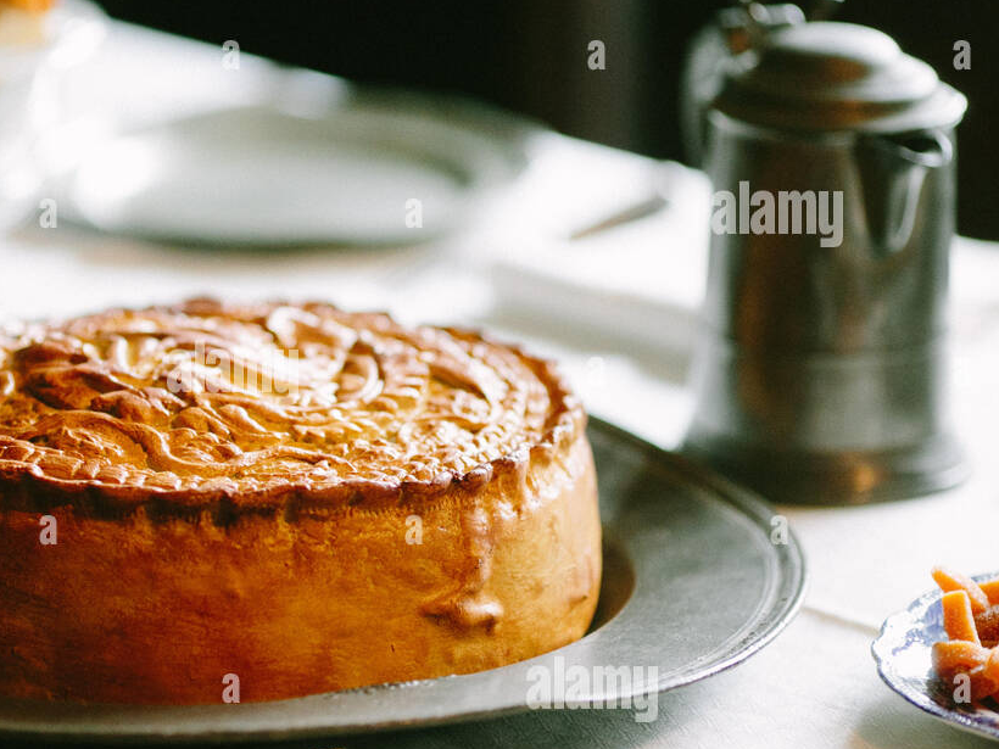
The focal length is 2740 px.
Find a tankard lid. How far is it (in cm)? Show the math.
Pixel: (836, 83)
Opposite edges: (725, 73), (963, 99)
Size in the image = sqrt((963 - 725)^2 + (99 - 73)^2) = 239 px
Real size: about 8.5 cm
Distance = focal length * real size / size in the image = 2740 * 8.5 / 239 = 97.4 cm
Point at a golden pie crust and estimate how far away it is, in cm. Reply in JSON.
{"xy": [211, 509], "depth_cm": 82.6}
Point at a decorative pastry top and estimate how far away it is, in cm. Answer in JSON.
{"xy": [227, 407], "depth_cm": 89.2}
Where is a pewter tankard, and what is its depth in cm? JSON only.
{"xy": [822, 255], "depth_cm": 98.6}
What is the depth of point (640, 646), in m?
0.861
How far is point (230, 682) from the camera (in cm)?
83.1
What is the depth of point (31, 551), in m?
0.833
